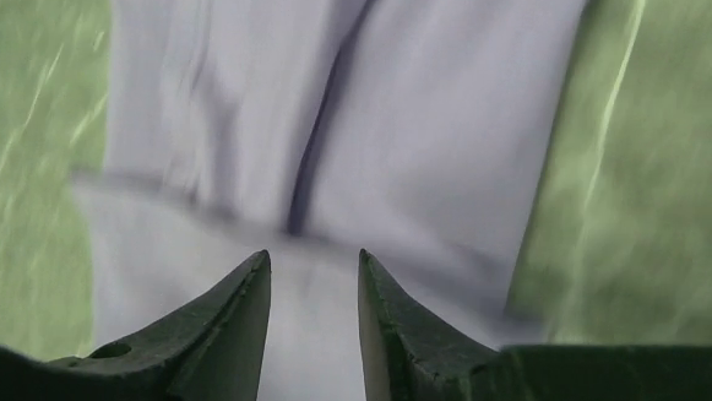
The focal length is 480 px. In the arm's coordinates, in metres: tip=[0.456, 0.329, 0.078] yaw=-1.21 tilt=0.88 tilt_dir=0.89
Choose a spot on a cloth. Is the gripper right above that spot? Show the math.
Cloth: at (337, 81)
Where the gripper would land: (389, 233)
Offset right in the image ≈ -0.024 m
Offset up in the image ≈ 0.061 m
Image right, in the arm's axes = (cos(yaw), sin(yaw)) = (cos(-1.21), sin(-1.21)) = (0.353, -0.936)
Image up, in the arm's axes = (-sin(yaw), cos(yaw)) = (0.936, 0.353)
Move = offset right * image right + offset up * image up = -0.024 * (0.353, -0.936) + 0.061 * (0.936, 0.353) = (0.049, 0.044) m
Target = tip + move = (0.456, 0.329) + (0.049, 0.044) = (0.505, 0.373) m
Length of the move = sqrt(0.049^2 + 0.044^2) = 0.066 m
Lined up (within 0.02 m)? 0.066 >= 0.02, so no
